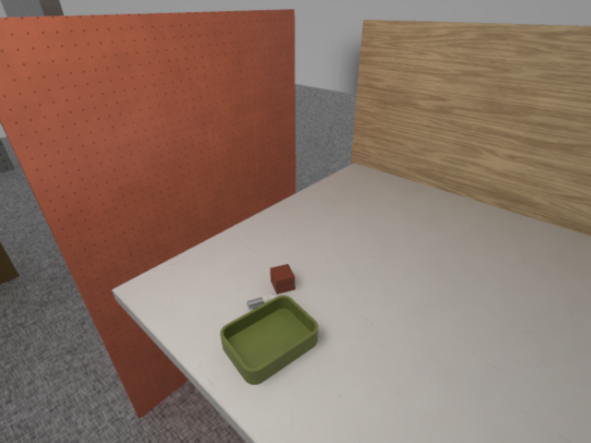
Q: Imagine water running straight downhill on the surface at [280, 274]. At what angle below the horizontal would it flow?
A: 1°
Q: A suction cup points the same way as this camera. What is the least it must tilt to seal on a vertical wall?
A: 32°
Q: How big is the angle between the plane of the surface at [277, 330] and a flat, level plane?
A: 0°
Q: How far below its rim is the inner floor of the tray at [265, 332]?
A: 2.6cm
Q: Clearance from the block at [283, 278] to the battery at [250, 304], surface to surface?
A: 0.9cm
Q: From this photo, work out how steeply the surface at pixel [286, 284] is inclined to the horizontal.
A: 90°
